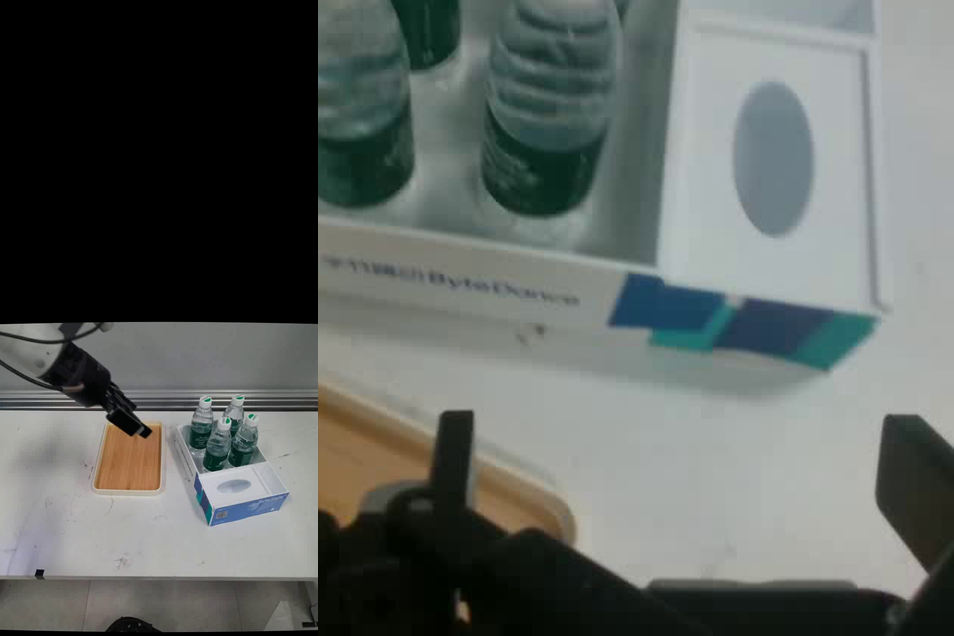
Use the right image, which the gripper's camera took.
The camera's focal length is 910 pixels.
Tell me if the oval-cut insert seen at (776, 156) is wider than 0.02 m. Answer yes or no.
Yes
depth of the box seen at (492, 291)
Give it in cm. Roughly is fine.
About 44 cm
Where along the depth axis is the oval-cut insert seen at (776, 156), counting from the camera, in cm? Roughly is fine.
About 44 cm
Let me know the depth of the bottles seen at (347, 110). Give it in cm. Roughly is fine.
About 39 cm
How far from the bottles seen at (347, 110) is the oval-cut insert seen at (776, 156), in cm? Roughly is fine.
About 20 cm
